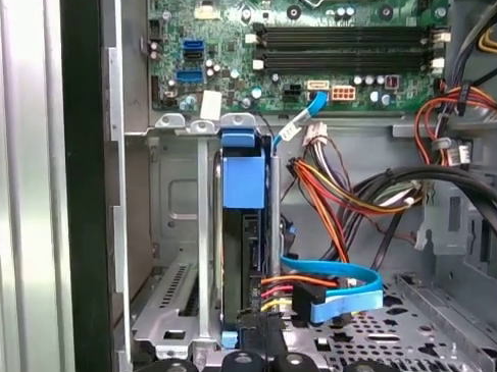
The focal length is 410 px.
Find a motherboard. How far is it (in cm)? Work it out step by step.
Location: (267, 17)
Edge pixels: (149, 21), (447, 21)
Size in pixels = 447 − 149 = 298 px
Real size ≈ 24.4 cm
Distance from the camera = focal length × real size / size in pixels = 410 × 24.4 / 298 = 33.6 cm
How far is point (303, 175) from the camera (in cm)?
30.4
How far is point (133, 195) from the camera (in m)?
0.307
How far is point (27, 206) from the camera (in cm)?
37.8
